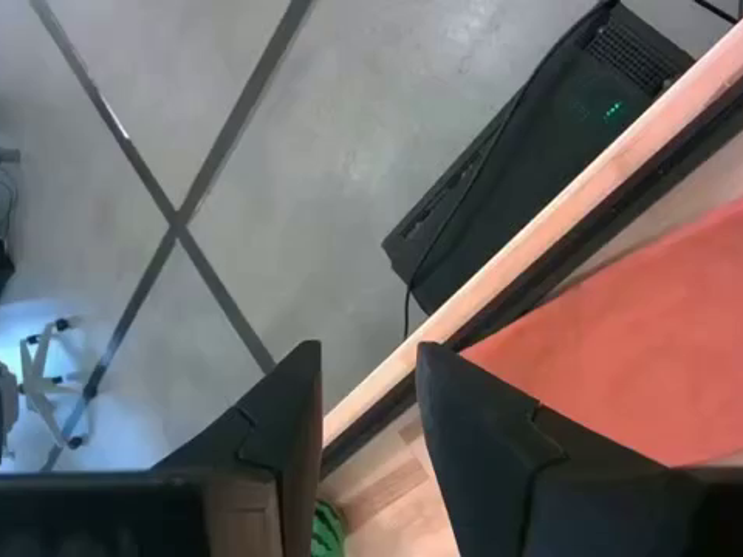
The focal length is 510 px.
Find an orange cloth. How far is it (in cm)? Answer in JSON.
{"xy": [674, 353], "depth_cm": 29.5}
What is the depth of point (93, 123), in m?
2.257
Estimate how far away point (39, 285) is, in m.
2.768
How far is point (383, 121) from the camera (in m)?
1.391
